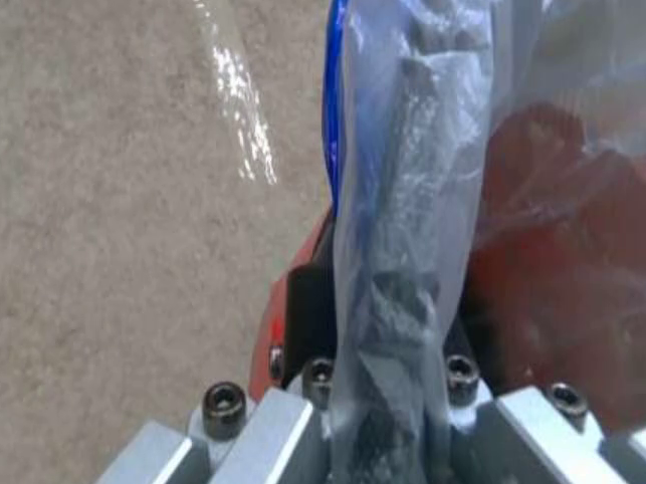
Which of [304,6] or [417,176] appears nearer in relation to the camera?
[417,176]

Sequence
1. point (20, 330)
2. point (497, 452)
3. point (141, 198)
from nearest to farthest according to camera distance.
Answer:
point (497, 452) → point (20, 330) → point (141, 198)

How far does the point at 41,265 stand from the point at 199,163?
15.9 cm

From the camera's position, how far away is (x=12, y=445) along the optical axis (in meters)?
0.375

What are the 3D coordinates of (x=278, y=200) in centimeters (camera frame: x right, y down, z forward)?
(-4.4, -3.1, 49.8)

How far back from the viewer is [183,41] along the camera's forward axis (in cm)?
53.8

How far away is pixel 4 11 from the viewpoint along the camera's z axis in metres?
0.502

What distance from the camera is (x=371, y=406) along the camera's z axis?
0.092 m

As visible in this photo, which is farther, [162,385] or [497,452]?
[162,385]

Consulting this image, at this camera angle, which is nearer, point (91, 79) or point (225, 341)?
point (225, 341)

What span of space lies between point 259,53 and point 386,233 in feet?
1.622

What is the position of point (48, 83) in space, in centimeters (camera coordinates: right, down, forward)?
(-27.4, -11.9, 48.6)

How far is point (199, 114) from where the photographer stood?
511 mm

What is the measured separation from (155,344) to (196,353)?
0.036 m

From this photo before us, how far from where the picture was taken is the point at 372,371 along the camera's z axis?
92 millimetres

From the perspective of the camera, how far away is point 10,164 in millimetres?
450

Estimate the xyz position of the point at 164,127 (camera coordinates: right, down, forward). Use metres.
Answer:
(-0.161, -0.087, 0.498)

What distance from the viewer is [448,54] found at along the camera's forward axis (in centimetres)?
9.7

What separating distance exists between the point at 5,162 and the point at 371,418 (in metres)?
0.477

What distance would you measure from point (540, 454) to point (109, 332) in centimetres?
40.8

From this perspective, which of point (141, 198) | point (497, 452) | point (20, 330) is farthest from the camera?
point (141, 198)

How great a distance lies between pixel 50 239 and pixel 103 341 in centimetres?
8.9

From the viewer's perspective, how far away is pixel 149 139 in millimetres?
490
